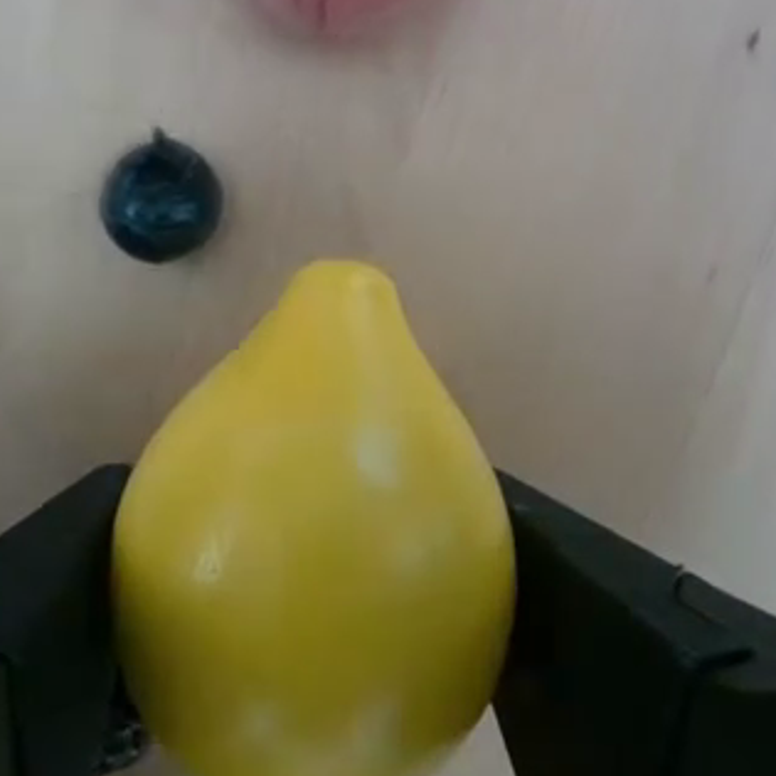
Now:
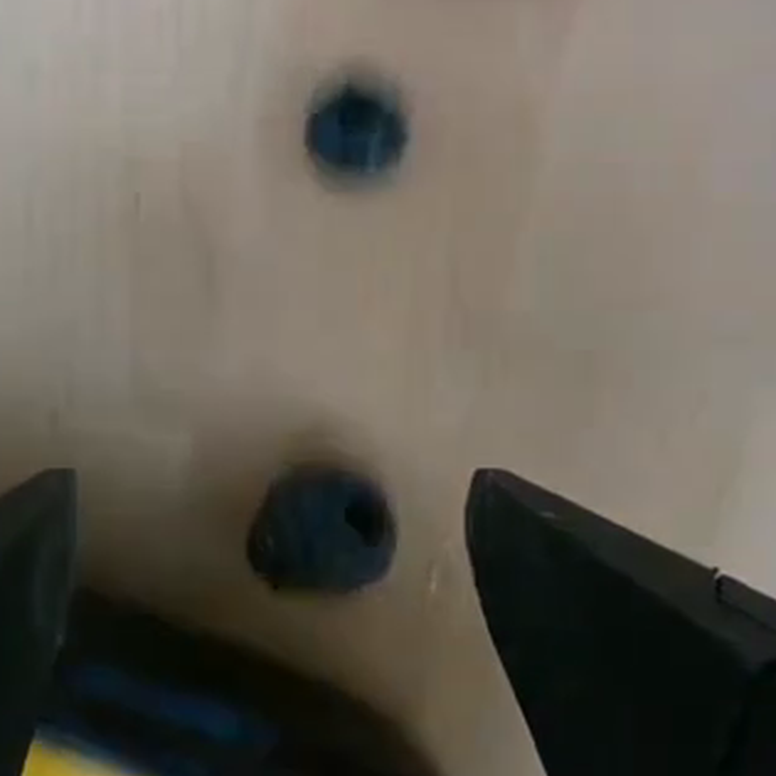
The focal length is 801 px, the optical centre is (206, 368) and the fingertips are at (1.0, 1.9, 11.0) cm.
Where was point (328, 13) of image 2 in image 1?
[153, 72]
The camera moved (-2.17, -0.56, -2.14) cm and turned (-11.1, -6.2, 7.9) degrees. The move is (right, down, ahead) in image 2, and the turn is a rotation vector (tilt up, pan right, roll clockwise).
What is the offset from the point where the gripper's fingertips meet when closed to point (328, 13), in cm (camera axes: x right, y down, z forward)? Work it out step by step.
In image 1: (153, 72)
Lens distortion: small
Corrected for the turn = (153, 72) rotated by (11.1, 6.2, -7.9) degrees = (184, -113)
Shift in x = 184 − 328 = -144 px
Pixels from centre = 184 − 206 = -22 px
Depth = (focal length × move right − pixels from centre × move ahead) ÷ shift = (801 × (-2.17) − (-22) × (-2.14)) ÷ (-144) = (-1738.17 − 47.08) ÷ (-144) = -1785.25 ÷ (-144) = 12.4 cm
Right of the camera = (x − centre x) × depth ÷ focal length = (328 − 206) × 12.4 ÷ 801 = 1.9 cm
Down from the camera = (y − centre y) × depth ÷ focal length = (13 − 368) × 12.4 ÷ 801 = -5.5 cm
Offset = (right, down, depth) − fingertips = (1.9, -5.5, 12.4) − (1.0, 1.9, 11.0) = (0.9, -7.4, 1.4) cm
Between the fingers? no
